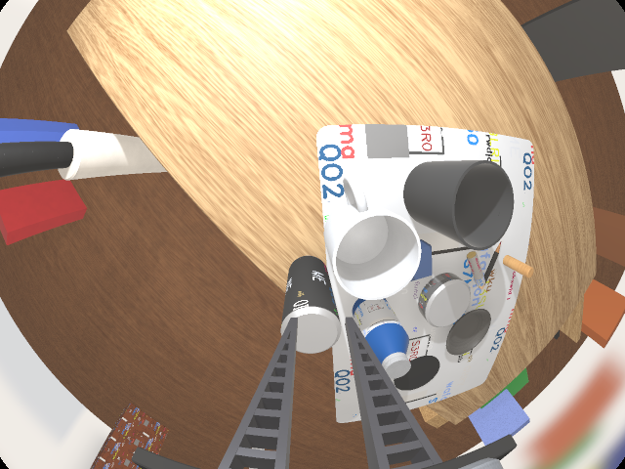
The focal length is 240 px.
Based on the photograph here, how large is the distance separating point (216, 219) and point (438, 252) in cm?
32.2

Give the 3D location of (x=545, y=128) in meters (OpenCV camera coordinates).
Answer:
(0.456, -0.207, 0.273)

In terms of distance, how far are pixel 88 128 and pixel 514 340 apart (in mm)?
2180

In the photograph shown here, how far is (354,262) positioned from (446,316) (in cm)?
17.5

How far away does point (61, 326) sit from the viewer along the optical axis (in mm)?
1291

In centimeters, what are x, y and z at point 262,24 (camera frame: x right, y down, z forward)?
(-6.9, -28.6, 23.2)

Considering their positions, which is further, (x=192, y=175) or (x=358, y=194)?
(x=192, y=175)

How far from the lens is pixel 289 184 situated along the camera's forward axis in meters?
0.29

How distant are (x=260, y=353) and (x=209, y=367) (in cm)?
42.8

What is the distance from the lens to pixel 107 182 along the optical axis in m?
1.02

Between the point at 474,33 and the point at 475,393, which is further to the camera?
the point at 475,393

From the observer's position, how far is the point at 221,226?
30.2 centimetres

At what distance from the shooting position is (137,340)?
4.268 feet

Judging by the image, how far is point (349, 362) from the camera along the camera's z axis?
1.212ft

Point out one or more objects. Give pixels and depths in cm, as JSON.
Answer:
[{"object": "battery", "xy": [476, 269], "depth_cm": 31.6}, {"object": "bowl", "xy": [468, 331], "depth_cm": 36.5}, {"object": "can", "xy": [311, 306], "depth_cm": 19.1}, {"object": "bottle", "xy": [384, 334], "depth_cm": 24.5}, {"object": "mug", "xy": [370, 246], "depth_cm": 31.2}]

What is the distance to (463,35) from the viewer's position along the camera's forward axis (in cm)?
23.5

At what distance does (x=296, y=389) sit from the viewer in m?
1.43

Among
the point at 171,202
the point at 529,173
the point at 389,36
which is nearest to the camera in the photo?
the point at 389,36
